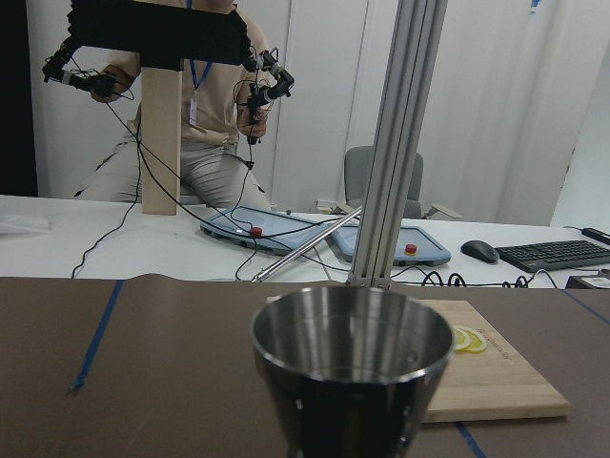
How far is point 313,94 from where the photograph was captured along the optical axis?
8.407 feet

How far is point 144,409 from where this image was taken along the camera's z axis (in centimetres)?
44.2

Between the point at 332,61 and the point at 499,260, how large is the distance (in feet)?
5.537

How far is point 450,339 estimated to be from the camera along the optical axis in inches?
9.45

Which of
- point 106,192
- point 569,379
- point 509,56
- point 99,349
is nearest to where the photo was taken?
point 99,349

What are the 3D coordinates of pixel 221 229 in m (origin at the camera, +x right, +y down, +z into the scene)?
(-0.213, -0.005, 1.128)

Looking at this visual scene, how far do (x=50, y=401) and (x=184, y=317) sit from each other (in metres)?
0.196

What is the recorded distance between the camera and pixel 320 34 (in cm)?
245.3

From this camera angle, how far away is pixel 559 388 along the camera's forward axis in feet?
1.832

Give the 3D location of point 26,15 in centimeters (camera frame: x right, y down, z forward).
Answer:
(-128.6, -99.4, 202.6)

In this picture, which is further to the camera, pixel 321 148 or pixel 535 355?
pixel 321 148

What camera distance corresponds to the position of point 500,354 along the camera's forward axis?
0.585 metres

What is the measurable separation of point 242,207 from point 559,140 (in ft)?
6.016

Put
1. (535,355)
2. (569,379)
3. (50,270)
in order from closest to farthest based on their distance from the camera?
(569,379)
(535,355)
(50,270)

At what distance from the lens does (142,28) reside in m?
1.094

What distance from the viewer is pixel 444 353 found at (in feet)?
0.789

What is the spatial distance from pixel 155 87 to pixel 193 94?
50.8cm

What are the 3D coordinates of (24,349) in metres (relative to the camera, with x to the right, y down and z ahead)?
(-0.320, 0.134, 0.502)

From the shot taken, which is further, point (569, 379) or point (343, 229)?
point (343, 229)

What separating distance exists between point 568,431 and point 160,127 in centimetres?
109.6

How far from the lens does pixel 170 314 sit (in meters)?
0.607

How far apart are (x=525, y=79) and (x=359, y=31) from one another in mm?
955

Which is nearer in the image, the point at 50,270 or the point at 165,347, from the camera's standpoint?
the point at 165,347
